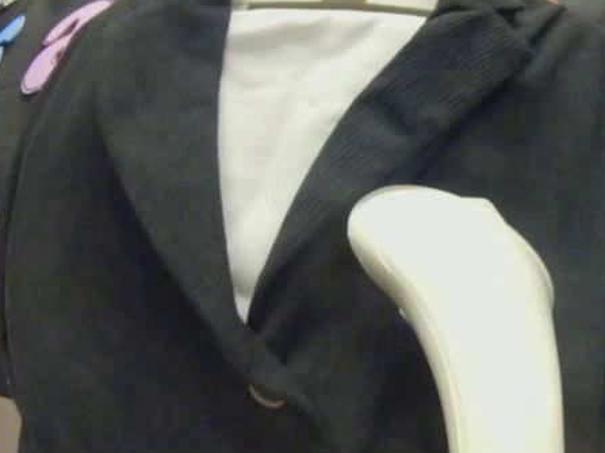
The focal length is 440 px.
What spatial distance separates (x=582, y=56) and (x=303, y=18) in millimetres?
154

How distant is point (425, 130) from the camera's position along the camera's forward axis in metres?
0.18

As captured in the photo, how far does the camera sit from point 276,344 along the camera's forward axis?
17.3 cm

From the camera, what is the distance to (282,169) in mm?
191

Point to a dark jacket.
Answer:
[179, 257]

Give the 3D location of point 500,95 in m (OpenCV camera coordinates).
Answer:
(0.086, -0.075, 0.186)

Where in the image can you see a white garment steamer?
(477, 353)

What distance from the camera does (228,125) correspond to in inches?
7.85

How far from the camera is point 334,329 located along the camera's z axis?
0.17 metres

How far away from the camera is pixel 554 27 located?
195 mm

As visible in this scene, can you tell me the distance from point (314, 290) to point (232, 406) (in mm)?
70

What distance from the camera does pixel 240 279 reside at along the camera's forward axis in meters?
0.18

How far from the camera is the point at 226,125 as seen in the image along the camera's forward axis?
200 mm

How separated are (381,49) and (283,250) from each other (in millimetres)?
122

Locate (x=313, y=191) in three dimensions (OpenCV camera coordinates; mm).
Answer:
(4, -16, 176)

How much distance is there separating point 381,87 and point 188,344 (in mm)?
147

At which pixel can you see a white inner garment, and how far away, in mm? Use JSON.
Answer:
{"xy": [286, 122], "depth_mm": 198}
